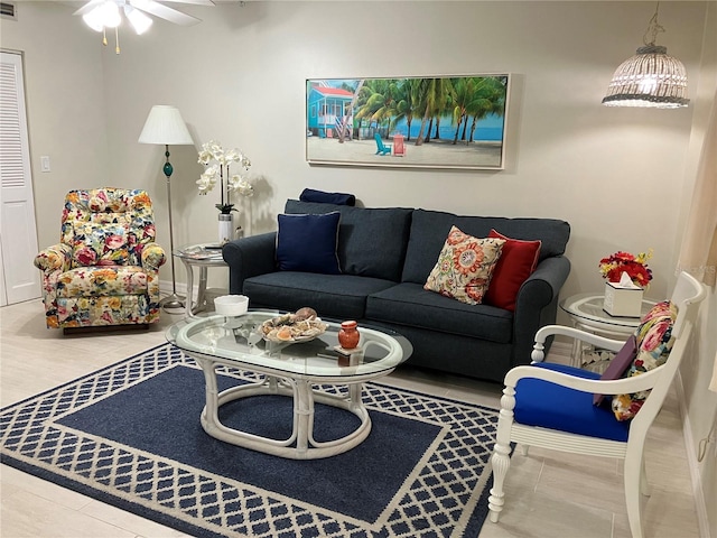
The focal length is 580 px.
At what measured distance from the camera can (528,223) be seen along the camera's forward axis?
373 cm

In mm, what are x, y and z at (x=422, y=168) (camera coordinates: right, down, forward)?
(469, -730, 4234)

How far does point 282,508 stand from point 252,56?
11.9 feet

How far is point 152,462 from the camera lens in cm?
251

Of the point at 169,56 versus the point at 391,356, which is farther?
the point at 169,56

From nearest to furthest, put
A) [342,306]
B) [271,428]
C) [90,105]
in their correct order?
[271,428] < [342,306] < [90,105]

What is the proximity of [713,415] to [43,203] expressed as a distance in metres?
5.09

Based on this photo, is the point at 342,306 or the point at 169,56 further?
the point at 169,56

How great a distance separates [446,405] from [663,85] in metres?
2.03

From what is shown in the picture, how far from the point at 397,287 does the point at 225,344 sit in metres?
1.36

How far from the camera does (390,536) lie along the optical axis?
2090 mm

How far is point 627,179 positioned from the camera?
371 cm

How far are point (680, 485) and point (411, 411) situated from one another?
4.10 feet

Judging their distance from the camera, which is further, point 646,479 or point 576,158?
point 576,158

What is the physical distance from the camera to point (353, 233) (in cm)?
415

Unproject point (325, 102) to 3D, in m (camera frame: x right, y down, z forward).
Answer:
(-0.25, -1.28, 4.46)

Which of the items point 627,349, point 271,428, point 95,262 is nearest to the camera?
point 627,349

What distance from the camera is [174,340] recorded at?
2715 mm

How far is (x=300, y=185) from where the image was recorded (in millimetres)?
4707

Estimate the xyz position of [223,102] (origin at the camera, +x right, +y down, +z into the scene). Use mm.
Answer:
(-1131, -1394, 4871)

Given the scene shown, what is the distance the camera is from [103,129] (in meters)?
5.46

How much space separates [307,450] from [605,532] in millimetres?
1232

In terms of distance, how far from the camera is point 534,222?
3.73m
